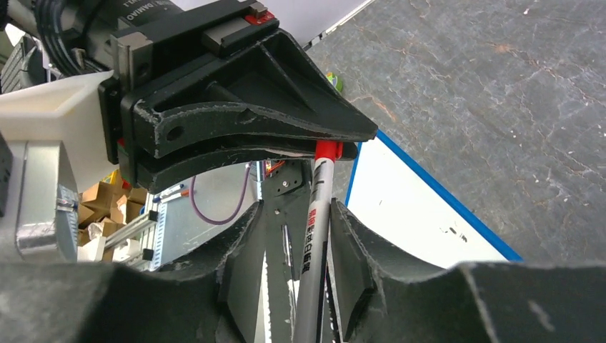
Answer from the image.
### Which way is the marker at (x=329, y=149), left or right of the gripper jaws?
right

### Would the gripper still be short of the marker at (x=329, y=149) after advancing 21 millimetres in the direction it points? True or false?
true

